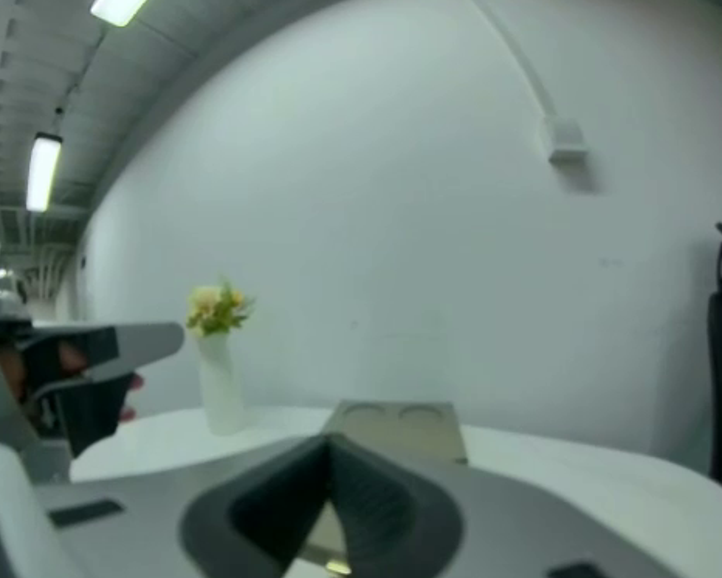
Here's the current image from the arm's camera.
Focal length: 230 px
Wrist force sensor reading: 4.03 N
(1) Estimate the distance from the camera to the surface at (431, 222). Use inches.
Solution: 19.8 in.
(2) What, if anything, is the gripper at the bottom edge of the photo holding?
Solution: It doesn't appear to be holding anything.
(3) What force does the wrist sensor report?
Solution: 4.03 N
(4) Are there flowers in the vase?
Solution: Yes, there are.
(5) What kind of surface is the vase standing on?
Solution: A white tabletop
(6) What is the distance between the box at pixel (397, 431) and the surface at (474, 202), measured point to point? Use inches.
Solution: 18.7 in.
